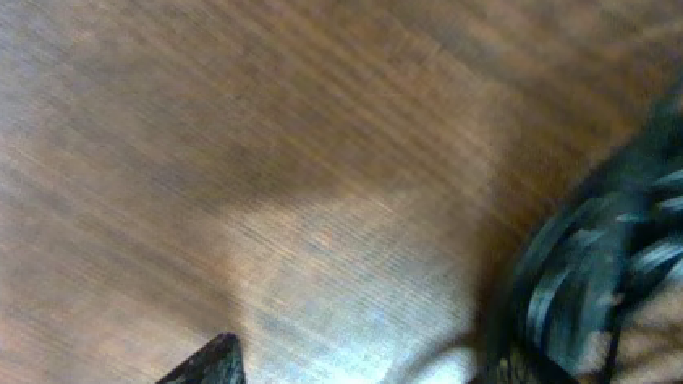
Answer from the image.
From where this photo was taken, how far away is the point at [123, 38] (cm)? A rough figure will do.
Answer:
~9cm
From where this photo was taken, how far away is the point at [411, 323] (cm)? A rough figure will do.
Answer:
~11cm
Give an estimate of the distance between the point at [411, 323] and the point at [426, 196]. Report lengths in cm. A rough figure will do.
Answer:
~3cm
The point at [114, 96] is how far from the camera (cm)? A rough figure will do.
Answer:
~9cm
